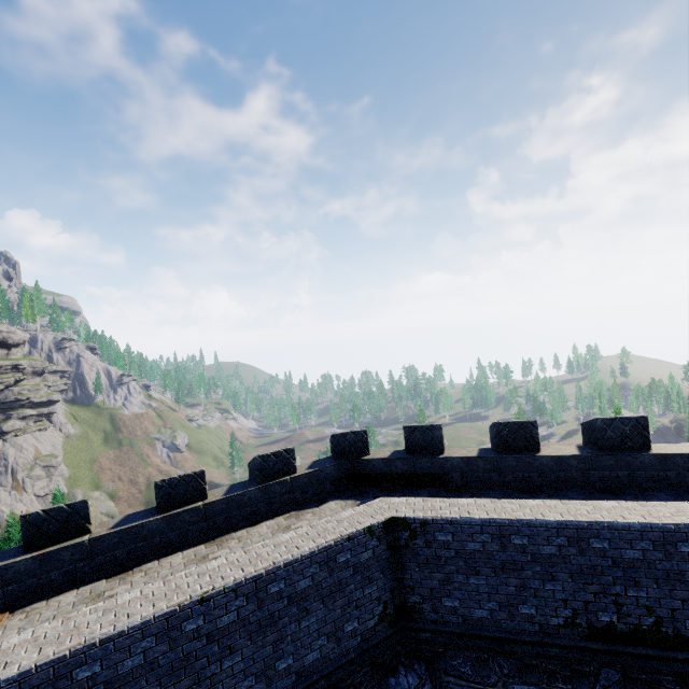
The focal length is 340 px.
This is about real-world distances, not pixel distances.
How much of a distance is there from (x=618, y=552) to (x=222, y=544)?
9.45 m

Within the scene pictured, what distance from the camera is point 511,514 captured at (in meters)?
7.68

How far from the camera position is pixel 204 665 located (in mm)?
6105

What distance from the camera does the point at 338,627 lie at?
7.37 m

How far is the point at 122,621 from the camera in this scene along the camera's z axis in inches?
224

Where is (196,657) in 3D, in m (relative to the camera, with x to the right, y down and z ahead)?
(-2.60, 5.50, 6.05)

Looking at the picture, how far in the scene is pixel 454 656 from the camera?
27.3 feet

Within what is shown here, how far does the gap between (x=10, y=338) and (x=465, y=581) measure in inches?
3921

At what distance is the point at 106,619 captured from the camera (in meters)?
5.78

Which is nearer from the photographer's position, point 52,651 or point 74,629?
point 52,651

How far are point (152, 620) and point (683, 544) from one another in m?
9.82

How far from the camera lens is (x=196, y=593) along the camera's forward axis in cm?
618

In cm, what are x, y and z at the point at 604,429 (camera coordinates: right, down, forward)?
(805, 262, 1066)

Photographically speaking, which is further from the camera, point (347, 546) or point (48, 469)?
point (48, 469)

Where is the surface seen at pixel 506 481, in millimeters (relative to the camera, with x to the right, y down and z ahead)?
(5258, 4454, 11180)

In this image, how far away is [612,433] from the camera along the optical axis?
34.8ft

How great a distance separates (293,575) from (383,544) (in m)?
2.22

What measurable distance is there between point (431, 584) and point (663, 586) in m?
4.49

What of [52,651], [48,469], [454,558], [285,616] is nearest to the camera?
[52,651]

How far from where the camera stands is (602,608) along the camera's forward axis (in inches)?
277

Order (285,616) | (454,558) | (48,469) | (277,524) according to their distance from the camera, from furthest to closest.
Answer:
(48,469) → (277,524) → (454,558) → (285,616)

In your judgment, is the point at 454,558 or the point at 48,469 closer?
the point at 454,558

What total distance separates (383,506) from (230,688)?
14.6 ft
